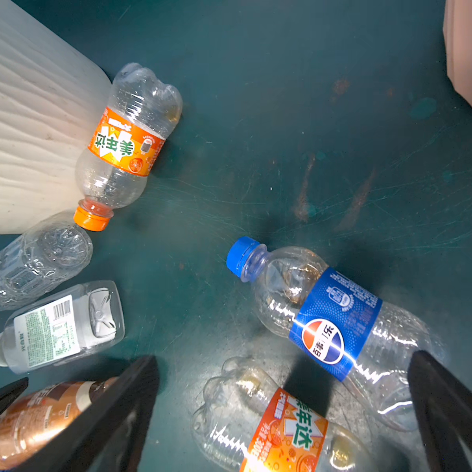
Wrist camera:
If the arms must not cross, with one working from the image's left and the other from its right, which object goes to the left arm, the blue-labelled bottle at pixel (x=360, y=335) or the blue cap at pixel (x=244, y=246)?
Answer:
the blue cap
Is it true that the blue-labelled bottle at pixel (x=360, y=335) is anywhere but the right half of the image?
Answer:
no
